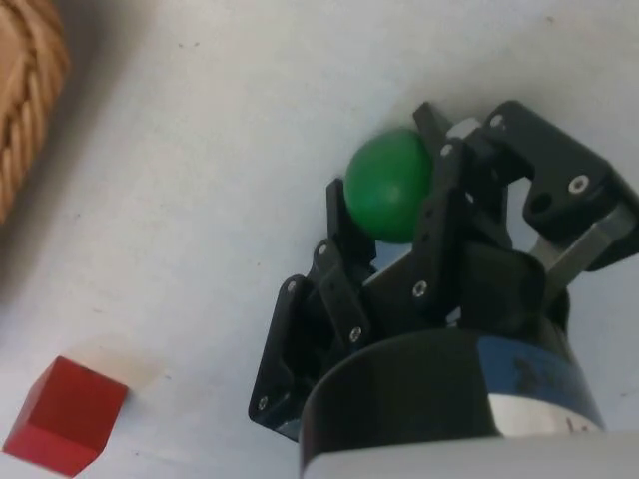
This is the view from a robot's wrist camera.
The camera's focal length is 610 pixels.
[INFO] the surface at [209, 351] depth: 370 mm
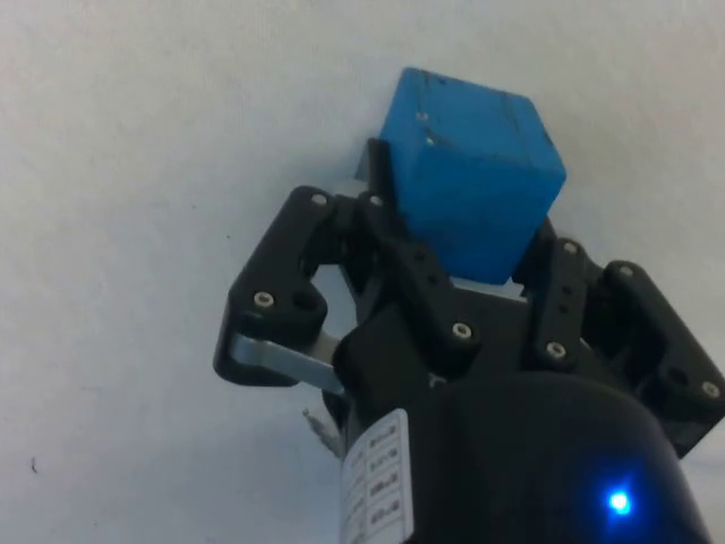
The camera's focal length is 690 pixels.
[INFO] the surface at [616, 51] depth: 241 mm
